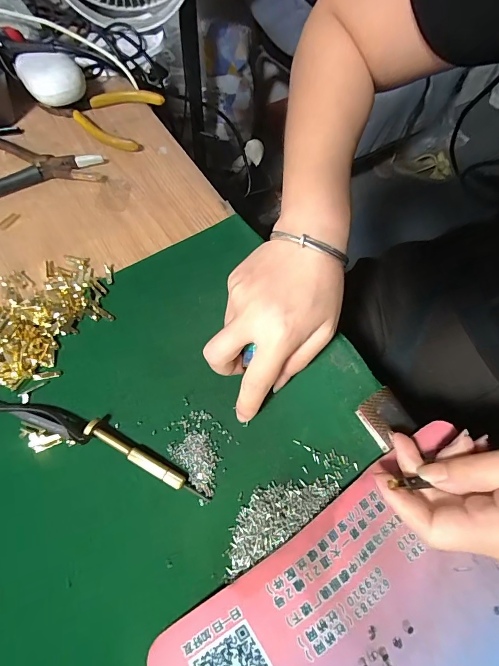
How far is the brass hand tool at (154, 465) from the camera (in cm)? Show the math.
Edge pixels: (87, 424), (210, 498)
Physical size parallel to the image plane ≈ 9.6 cm
Apparent size = sqrt((210 - 87)^2 + (498 - 424)^2) = 144 px
Focal length ≈ 360 px
Depth = focal length * physical size / apparent size = 360 * 9.6 / 144 = 24.0 cm
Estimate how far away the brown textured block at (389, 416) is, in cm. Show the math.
Edge pixels: (379, 389), (411, 433)
Physical size parallel to the image plane ≈ 3.9 cm
Apparent size = sqrt((411 - 379)^2 + (433 - 389)^2) = 54 px
Depth = focal length * physical size / apparent size = 360 * 3.9 / 54 = 26.0 cm
